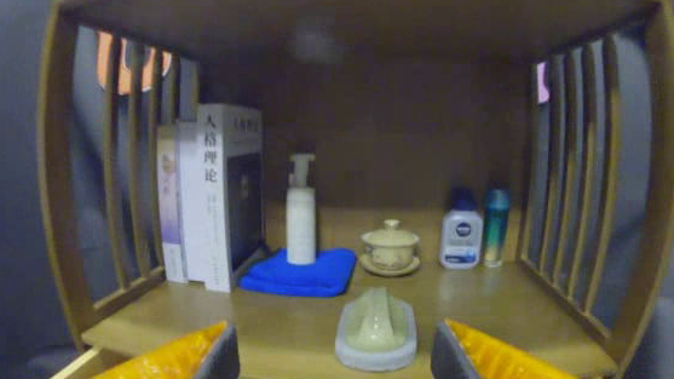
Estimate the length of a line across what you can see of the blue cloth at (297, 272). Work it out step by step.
Real span ≈ 14.5 cm
Edges: (246, 272), (352, 272)
Span in the image = 352 - 246 = 106 px
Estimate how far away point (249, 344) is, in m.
0.34
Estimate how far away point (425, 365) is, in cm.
31.1
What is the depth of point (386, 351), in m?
0.30
